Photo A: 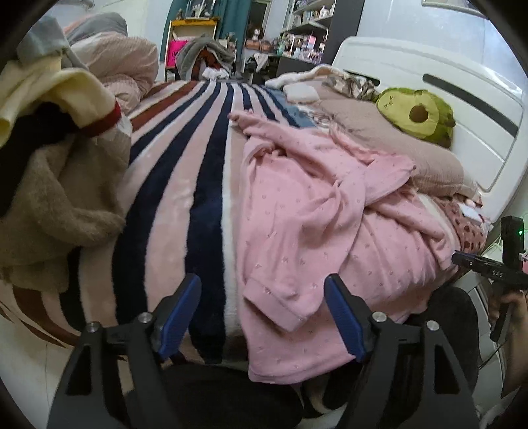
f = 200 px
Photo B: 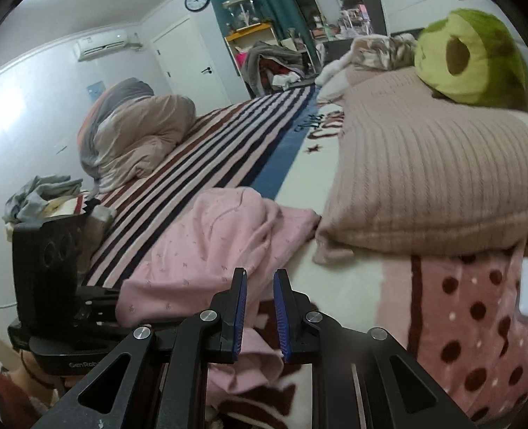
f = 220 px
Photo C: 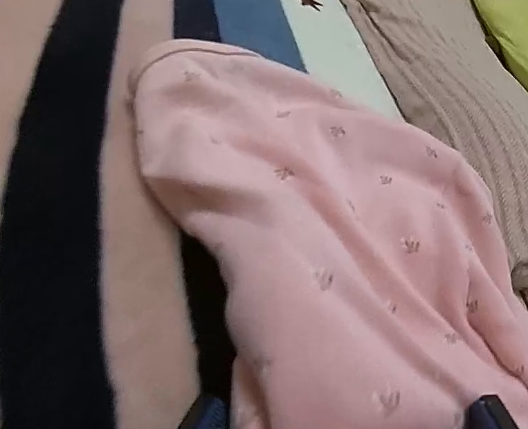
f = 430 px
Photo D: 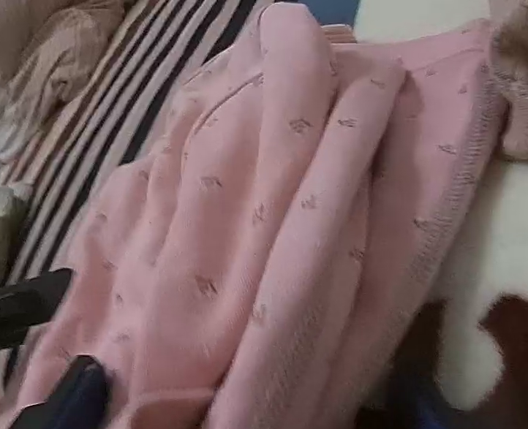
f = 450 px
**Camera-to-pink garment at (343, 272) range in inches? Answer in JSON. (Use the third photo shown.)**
{"estimate_in": 4.7}

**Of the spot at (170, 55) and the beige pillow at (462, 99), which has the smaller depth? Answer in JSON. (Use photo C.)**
{"estimate": "spot at (170, 55)"}

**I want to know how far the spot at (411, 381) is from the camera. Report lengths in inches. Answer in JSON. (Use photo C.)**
{"estimate_in": 4.1}

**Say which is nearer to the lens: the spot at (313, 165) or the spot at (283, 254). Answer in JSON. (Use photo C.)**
{"estimate": "spot at (283, 254)"}

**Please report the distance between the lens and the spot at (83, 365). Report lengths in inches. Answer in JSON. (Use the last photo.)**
{"estimate_in": 4.0}

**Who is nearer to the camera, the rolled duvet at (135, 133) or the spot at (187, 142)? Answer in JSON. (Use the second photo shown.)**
{"estimate": "rolled duvet at (135, 133)"}

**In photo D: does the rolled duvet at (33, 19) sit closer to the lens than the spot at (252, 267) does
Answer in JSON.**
{"estimate": false}

